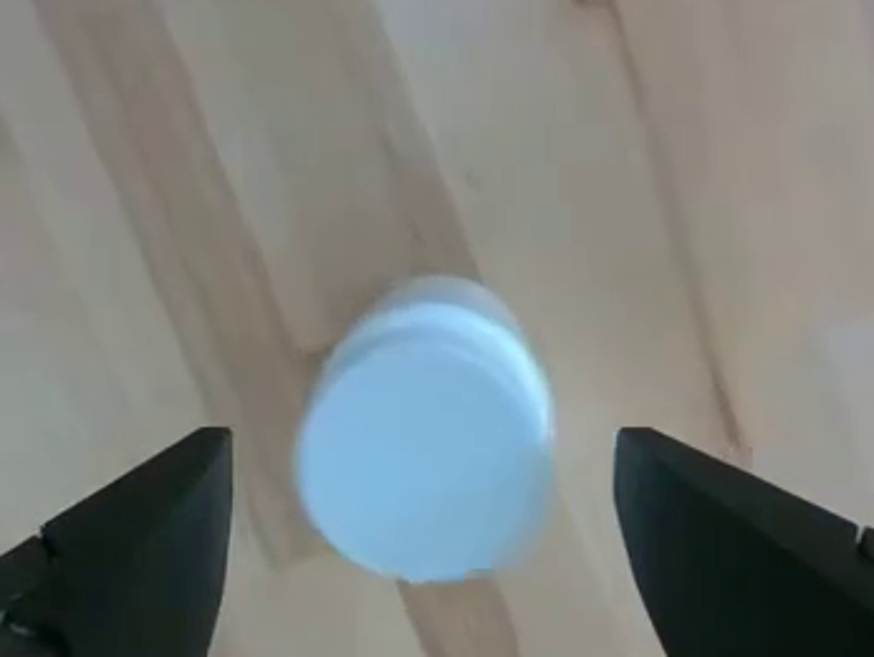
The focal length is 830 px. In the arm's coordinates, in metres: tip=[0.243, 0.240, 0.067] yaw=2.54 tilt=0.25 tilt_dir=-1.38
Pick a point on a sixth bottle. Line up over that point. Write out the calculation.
Sixth bottle: at (423, 430)
Where the gripper would land: (449, 449)
Gap right in the image ≈ -0.004 m
Gap up in the image ≈ 0.002 m
Image right, in the arm's axes = (cos(yaw), sin(yaw)) = (cos(2.54), sin(2.54)) = (-0.824, 0.566)
Image up, in the arm's axes = (-sin(yaw), cos(yaw)) = (-0.566, -0.824)
Move = gap right * image right + gap up * image up = -0.004 * (-0.824, 0.566) + 0.002 * (-0.566, -0.824) = (0.002, -0.004) m
Target = tip + move = (0.243, 0.240) + (0.002, -0.004) = (0.245, 0.236) m
Distance to move = sqrt(0.002^2 + (-0.004)^2) = 0.004 m
Lined up to begin with (within 0.02 m)? 0.004 < 0.02, so yes
